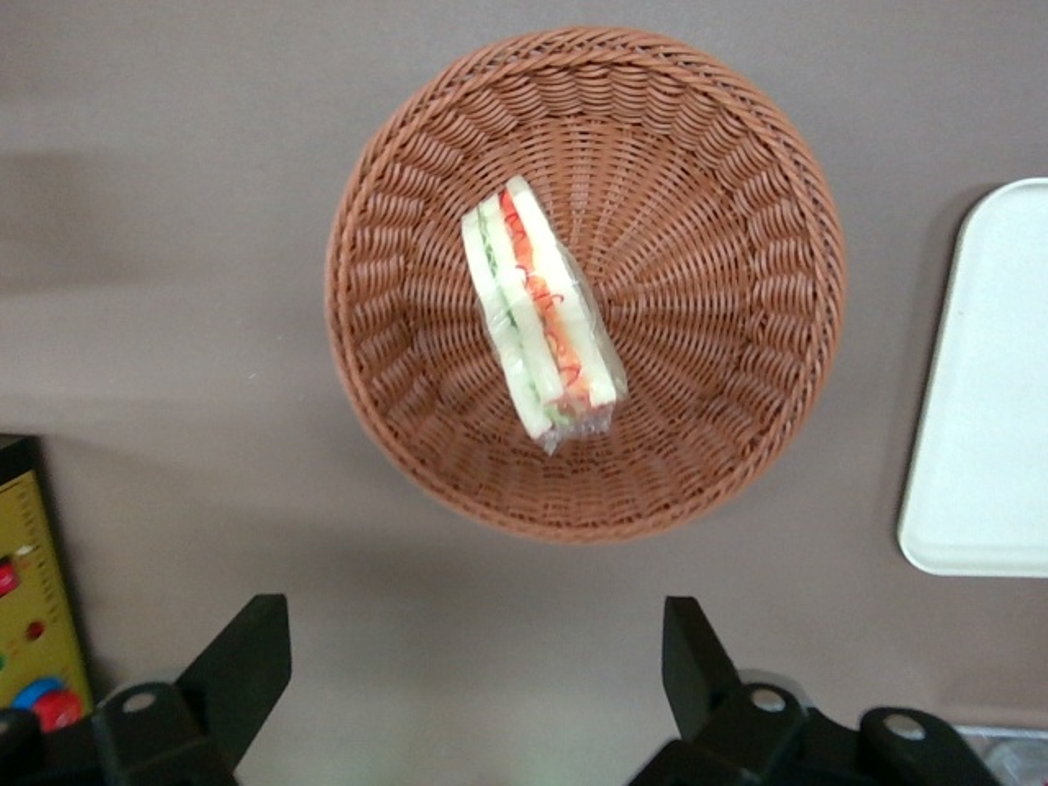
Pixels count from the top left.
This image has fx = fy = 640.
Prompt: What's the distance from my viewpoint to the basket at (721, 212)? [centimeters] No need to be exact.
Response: 38 centimeters.

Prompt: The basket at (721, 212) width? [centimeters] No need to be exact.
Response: 29 centimeters.

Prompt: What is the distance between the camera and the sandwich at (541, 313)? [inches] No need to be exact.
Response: 12 inches.

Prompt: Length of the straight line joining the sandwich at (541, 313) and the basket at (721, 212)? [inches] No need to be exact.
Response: 6 inches.

